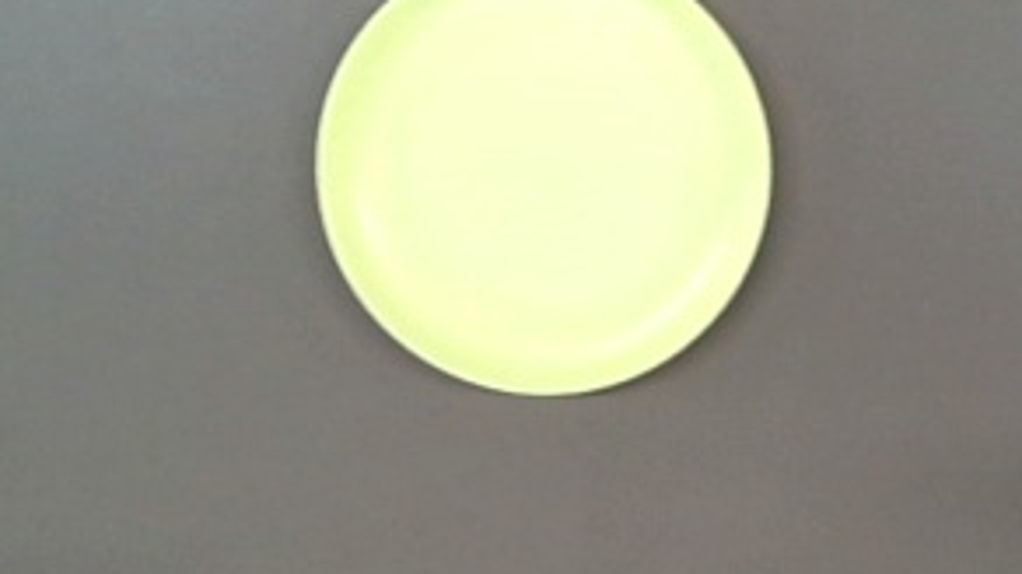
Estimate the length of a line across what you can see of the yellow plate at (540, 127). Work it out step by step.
Actual size ≈ 18.6 cm
Edges: (316, 168), (768, 168)
Apparent size = 768 - 316 = 452 px
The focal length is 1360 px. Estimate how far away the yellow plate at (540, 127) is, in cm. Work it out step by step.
Depth = focal length * actual size / apparent size = 1360 * 18.6 / 452 = 56.0 cm
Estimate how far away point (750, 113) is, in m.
0.557
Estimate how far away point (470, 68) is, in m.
0.561
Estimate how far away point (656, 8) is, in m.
0.555
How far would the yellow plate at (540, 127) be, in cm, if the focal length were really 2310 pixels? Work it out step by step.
Depth = focal length * actual size / apparent size = 2310 * 18.6 / 452 = 95.1 cm
